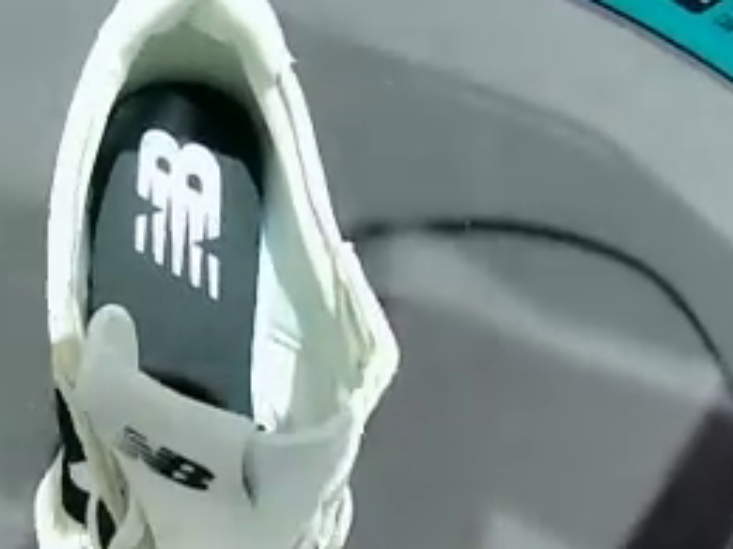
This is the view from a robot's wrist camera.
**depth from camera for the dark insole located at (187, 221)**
20.1 centimetres

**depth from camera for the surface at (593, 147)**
34.8 centimetres

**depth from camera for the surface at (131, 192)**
19.4 centimetres

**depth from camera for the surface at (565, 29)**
36.5 centimetres

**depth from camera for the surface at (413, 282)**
27.9 centimetres

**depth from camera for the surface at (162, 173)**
19.9 centimetres

